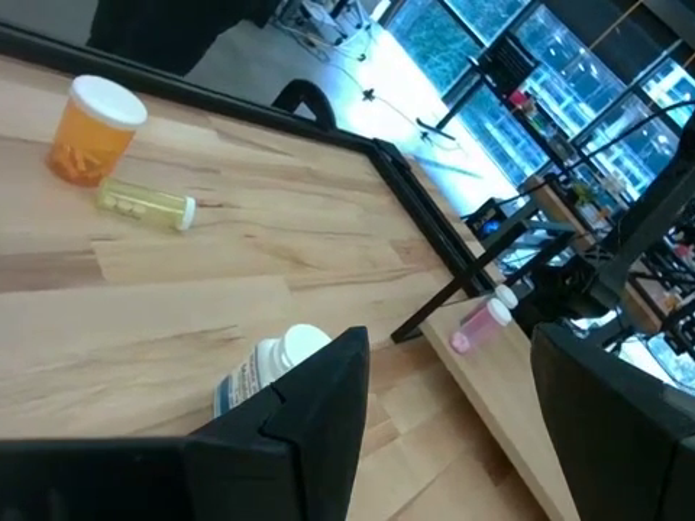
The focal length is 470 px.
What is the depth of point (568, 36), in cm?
379.4
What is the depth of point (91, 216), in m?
0.326
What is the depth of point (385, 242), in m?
0.612
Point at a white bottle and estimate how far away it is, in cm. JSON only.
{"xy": [278, 353], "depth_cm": 26.1}
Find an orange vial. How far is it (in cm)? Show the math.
Pixel: (104, 115)
Edge pixels: (69, 181), (117, 84)
Apparent size = √((117 - 69)² + (181 - 84)²) = 108 px
True size ≈ 7.6 cm
Depth = focal length · true size / apparent size = 470 · 7.6 / 108 = 33.1 cm
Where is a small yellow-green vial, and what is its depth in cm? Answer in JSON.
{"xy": [152, 207], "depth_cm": 35.1}
